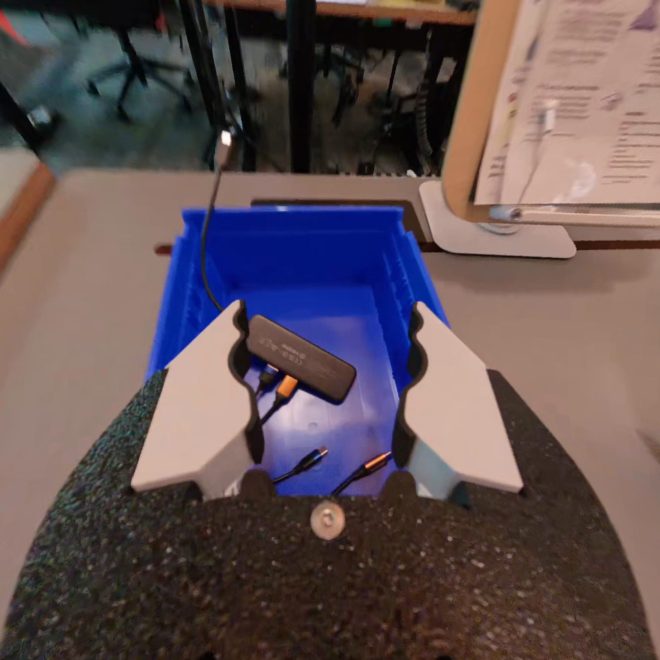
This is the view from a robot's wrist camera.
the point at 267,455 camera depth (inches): 9.9
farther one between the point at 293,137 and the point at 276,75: point at 276,75
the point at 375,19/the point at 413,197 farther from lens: point at 375,19
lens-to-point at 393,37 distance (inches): 45.9
